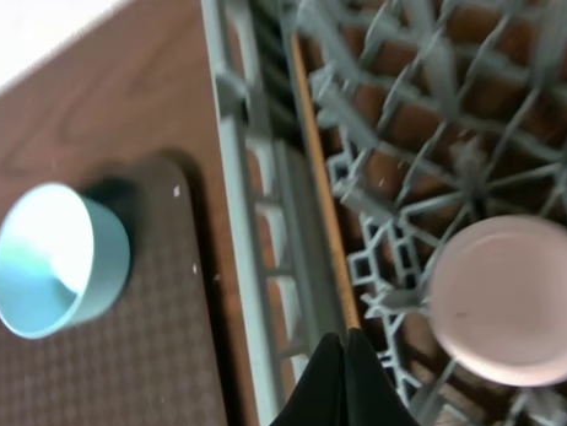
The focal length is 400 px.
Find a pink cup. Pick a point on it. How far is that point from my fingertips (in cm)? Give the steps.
Where the fingertips would meet: at (334, 365), depth ≈ 9.5 cm
Pink cup: at (523, 307), depth ≈ 13.3 cm
Ahead = object depth − fingertip depth = 13.3 − 9.5 = 3.8 cm
Right of the fingertips ≈ 6.3 cm
Down from the fingertips ≈ -0.5 cm
Total distance = √(ahead² + right² + down²) = √(3.8² + 6.3² + (-0.5)²) = 7.4 cm
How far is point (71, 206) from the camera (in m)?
0.338
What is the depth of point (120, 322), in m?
0.335
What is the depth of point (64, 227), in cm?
35.9
